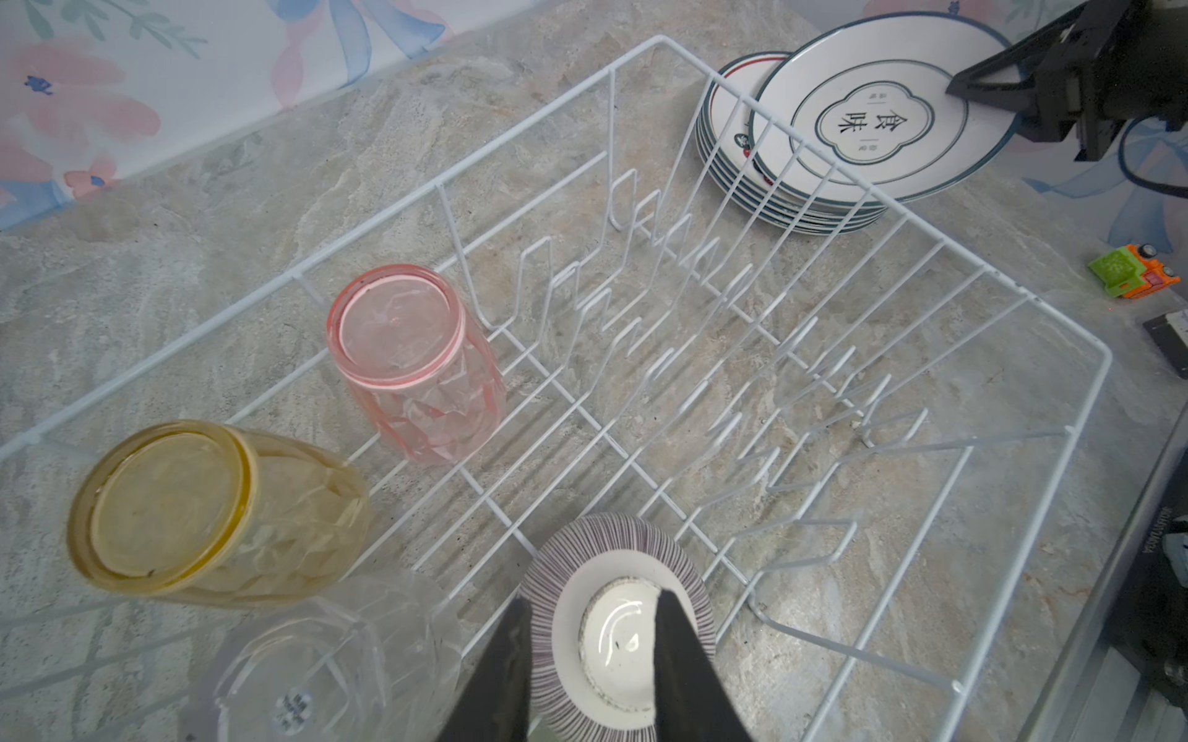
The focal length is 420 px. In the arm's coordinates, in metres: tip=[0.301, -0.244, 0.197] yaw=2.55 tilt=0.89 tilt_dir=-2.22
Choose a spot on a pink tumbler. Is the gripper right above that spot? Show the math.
Pink tumbler: pixel (412, 366)
Going straight down, the gripper lands at: (565, 601)
Offset right in the image: about -0.071 m
Offset up in the image: about 0.091 m
Image right, in the arm's axes = (cos(yaw), sin(yaw)) = (cos(2.55), sin(2.55)) = (-0.830, 0.558)
Image up, in the arm's axes = (-sin(yaw), cos(yaw)) = (-0.558, -0.830)
Move = offset right * image right + offset up * image up = -0.071 * (-0.830, 0.558) + 0.091 * (-0.558, -0.830) = (0.008, -0.115) m
Target = tip + move = (0.301, -0.244) + (0.008, -0.115) = (0.309, -0.359) m
Length of the move = sqrt(0.008^2 + (-0.115)^2) = 0.115 m
Lined up (within 0.02 m)? 0.115 >= 0.02, so no
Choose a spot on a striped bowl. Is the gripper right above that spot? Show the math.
Striped bowl: pixel (617, 629)
Going straight down, the gripper lands at: (565, 601)
Offset right in the image: about 0.023 m
Offset up in the image: about -0.010 m
Image right, in the arm's axes = (cos(yaw), sin(yaw)) = (cos(2.55), sin(2.55)) = (-0.830, 0.558)
Image up, in the arm's axes = (-sin(yaw), cos(yaw)) = (-0.558, -0.830)
Move = offset right * image right + offset up * image up = 0.023 * (-0.830, 0.558) + (-0.010) * (-0.558, -0.830) = (-0.014, 0.021) m
Target = tip + move = (0.301, -0.244) + (-0.014, 0.021) = (0.287, -0.223) m
Length of the move = sqrt((-0.014)^2 + 0.021^2) = 0.025 m
Lined up (within 0.02 m)? 0.025 >= 0.02, so no
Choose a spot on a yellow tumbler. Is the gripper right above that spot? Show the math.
Yellow tumbler: pixel (206, 514)
Going straight down, the gripper lands at: (565, 601)
Offset right in the image: about -0.140 m
Offset up in the image: about 0.031 m
Image right, in the arm's axes = (cos(yaw), sin(yaw)) = (cos(2.55), sin(2.55)) = (-0.830, 0.558)
Image up, in the arm's axes = (-sin(yaw), cos(yaw)) = (-0.558, -0.830)
Move = offset right * image right + offset up * image up = -0.140 * (-0.830, 0.558) + 0.031 * (-0.558, -0.830) = (0.099, -0.104) m
Target = tip + move = (0.301, -0.244) + (0.099, -0.104) = (0.400, -0.348) m
Length of the move = sqrt(0.099^2 + (-0.104)^2) = 0.144 m
Lined up (within 0.02 m)? 0.144 >= 0.02, so no
